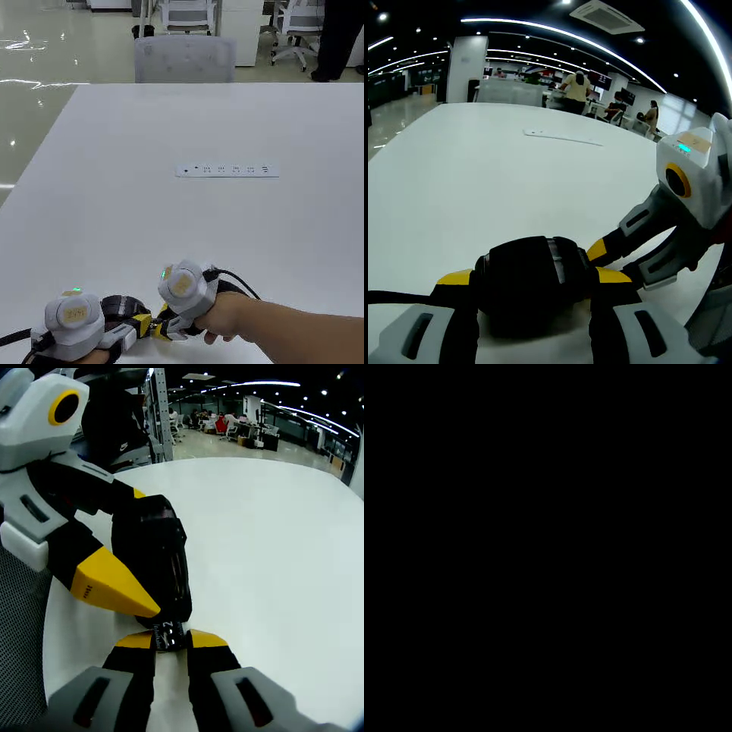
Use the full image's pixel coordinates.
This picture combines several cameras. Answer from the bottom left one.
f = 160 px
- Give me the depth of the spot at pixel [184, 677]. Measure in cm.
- ~9.6 cm
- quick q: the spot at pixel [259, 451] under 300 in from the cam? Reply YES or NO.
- YES
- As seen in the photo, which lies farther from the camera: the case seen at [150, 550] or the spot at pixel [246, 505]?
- The spot at pixel [246, 505]
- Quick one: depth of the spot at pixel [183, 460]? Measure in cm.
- ~40.5 cm
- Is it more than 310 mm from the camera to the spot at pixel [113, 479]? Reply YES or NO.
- NO
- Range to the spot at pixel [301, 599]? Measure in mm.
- ~132 mm
